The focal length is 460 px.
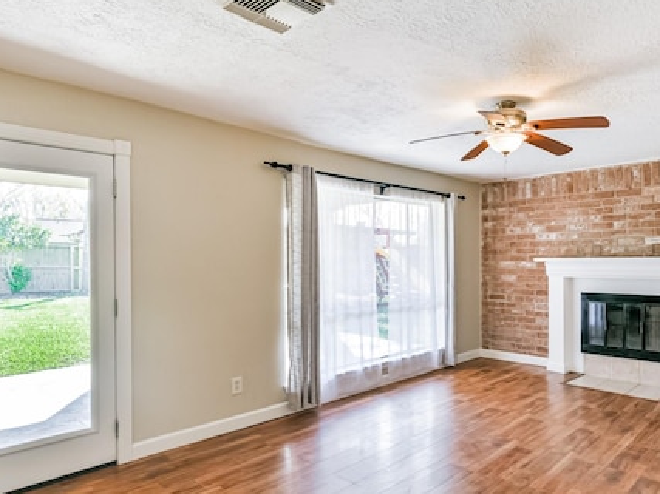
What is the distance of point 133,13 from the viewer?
7.23 feet

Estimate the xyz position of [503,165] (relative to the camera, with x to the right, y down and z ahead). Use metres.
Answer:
(1.97, -0.91, 5.06)

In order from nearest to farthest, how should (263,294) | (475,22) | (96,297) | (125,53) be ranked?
(475,22) → (125,53) → (96,297) → (263,294)

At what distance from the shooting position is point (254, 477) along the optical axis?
2943 mm

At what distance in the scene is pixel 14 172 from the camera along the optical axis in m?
2.97

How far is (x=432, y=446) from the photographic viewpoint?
10.7 ft

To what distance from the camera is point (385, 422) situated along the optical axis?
3813 millimetres

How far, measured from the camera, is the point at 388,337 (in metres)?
5.00

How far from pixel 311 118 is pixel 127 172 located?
1.32 meters

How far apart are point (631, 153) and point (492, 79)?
2.66 meters

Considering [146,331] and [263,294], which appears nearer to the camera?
[146,331]

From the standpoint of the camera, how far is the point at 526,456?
300 centimetres

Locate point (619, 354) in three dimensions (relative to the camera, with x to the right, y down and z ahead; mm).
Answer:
(3167, 1177, 4687)

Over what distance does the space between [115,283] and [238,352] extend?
1087 mm

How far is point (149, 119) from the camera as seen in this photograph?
137 inches

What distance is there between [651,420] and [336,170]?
355 centimetres

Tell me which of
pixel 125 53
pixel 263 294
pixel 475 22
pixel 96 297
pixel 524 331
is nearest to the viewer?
pixel 475 22

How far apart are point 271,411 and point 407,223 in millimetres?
2487

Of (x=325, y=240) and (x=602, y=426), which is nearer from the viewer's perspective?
(x=602, y=426)

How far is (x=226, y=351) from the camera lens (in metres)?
3.79

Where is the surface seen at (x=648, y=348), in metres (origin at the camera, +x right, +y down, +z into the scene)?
(3.36, 1.07, 4.47)

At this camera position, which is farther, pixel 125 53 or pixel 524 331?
pixel 524 331

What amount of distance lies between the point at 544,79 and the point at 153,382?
3263 millimetres
